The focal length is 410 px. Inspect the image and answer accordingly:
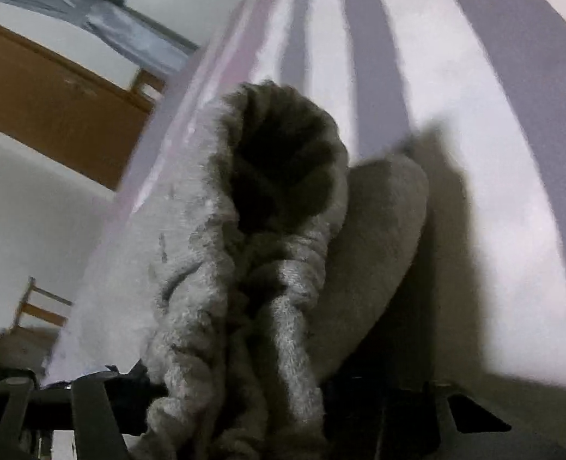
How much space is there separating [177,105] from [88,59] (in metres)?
1.227

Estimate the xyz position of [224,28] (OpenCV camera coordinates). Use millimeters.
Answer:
(-148, -572, 1037)

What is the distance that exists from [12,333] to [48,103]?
1323mm

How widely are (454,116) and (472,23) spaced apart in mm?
69

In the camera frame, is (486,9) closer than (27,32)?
Yes

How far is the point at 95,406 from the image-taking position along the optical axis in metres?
0.073

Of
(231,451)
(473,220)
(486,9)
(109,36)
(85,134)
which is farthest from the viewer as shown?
(85,134)

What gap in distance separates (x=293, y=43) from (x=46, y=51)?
1934 mm

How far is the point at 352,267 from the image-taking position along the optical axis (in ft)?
0.409

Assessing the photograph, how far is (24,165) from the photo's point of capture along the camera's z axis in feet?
7.466

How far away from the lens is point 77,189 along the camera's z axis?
2491 mm

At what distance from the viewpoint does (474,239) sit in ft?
0.449

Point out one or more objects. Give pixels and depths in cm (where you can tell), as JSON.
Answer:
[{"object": "pants", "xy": [254, 275]}, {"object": "chair", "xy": [36, 312], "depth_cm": 181.5}, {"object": "wooden door", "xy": [27, 101], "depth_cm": 196.0}]

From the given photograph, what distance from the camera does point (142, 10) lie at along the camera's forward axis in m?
1.590

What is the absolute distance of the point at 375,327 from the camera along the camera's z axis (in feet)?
0.506

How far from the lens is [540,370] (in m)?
0.095

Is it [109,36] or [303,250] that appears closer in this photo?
[303,250]

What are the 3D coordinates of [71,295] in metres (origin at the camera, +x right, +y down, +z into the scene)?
(-1.285, 0.387, 2.211)
